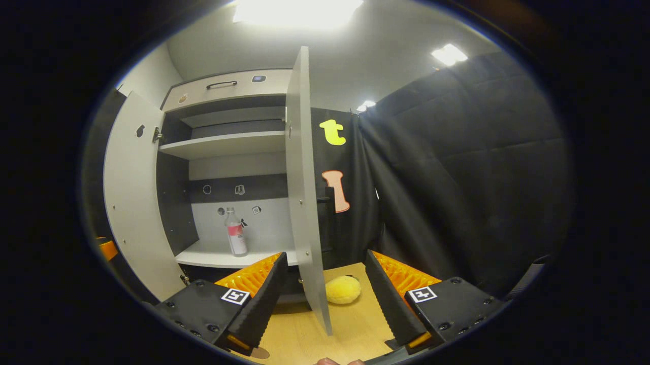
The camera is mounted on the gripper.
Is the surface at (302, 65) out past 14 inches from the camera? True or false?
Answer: false
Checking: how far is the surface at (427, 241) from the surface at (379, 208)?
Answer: Estimated: 17.4 inches.
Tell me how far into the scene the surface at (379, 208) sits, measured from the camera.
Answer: Roughly 41.9 inches.
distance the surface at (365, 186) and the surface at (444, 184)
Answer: roughly 21.9 inches
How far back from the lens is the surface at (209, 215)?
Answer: The camera is 21.4 inches from the surface at (209, 215).
